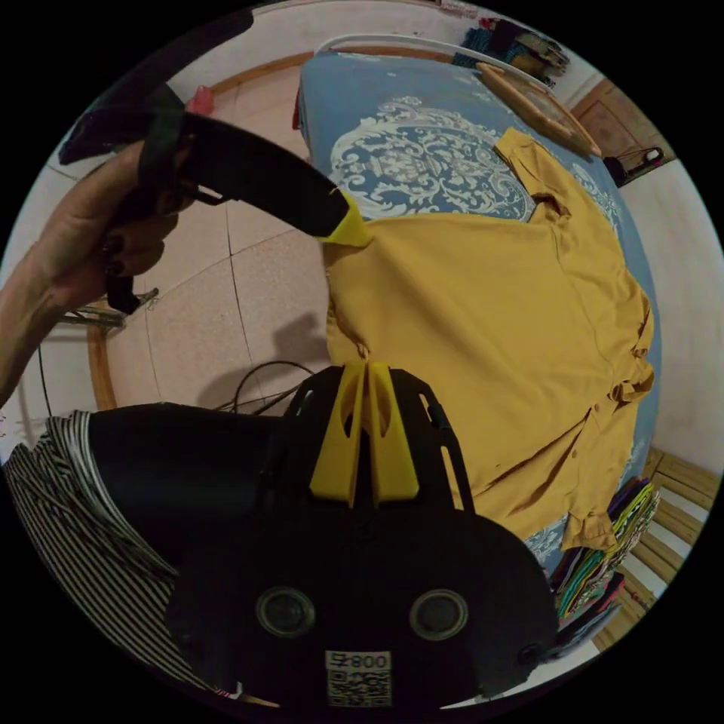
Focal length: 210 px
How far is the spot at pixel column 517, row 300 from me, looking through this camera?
roughly 219 mm
